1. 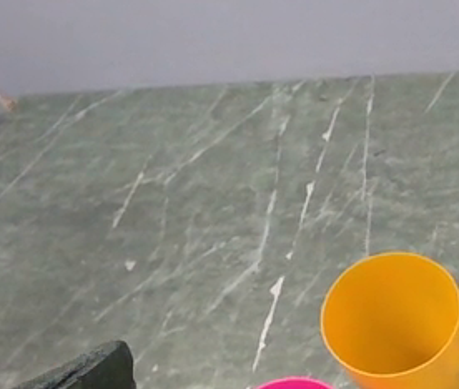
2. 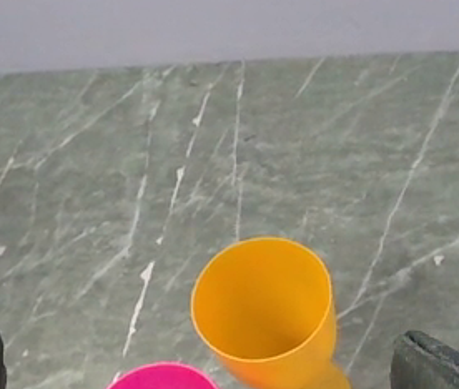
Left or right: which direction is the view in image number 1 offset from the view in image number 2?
left
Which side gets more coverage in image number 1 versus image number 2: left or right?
left
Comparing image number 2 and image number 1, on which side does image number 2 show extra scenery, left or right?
right
